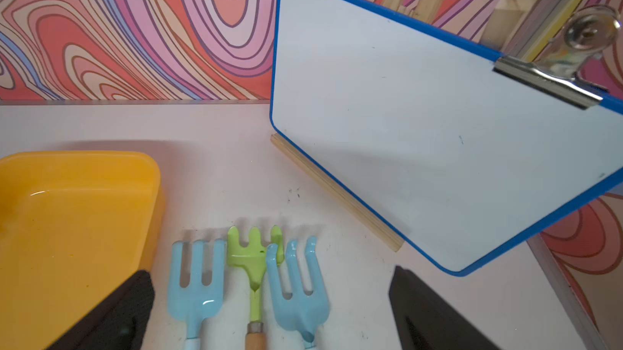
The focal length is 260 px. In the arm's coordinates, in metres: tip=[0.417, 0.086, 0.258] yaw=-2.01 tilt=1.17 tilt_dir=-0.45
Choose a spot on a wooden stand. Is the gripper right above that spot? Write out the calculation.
Wooden stand: pixel (337, 195)
Where the gripper would land: (274, 342)
Error right in the image ≈ 0.082 m
Error up in the image ≈ 0.143 m
Image right, in the arm's axes = (cos(yaw), sin(yaw)) = (cos(-2.01), sin(-2.01)) = (-0.425, -0.905)
Image up, in the arm's axes = (-sin(yaw), cos(yaw)) = (0.905, -0.425)
Move = error right · image right + error up · image up = 0.082 · (-0.425, -0.905) + 0.143 · (0.905, -0.425) = (0.095, -0.135) m
New position = tip + move = (0.417, 0.086) + (0.095, -0.135) = (0.512, -0.049) m
Distance to move = √(0.095² + (-0.135)²) = 0.165 m
Lined up (within 0.02 m)? 0.165 ≥ 0.02, so no
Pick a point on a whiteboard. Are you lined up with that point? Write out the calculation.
Whiteboard: pixel (436, 127)
Where the gripper would land: (274, 342)
Error right in the image ≈ 0.137 m
Error up in the image ≈ 0.125 m
Image right, in the arm's axes = (cos(yaw), sin(yaw)) = (cos(-2.01), sin(-2.01)) = (-0.425, -0.905)
Image up, in the arm's axes = (-sin(yaw), cos(yaw)) = (0.905, -0.425)
Move = error right · image right + error up · image up = 0.137 · (-0.425, -0.905) + 0.125 · (0.905, -0.425) = (0.055, -0.177) m
New position = tip + move = (0.417, 0.086) + (0.055, -0.177) = (0.472, -0.091) m
Distance to move = √(0.055² + (-0.177)²) = 0.185 m
Lined up (within 0.02 m)? 0.185 ≥ 0.02, so no
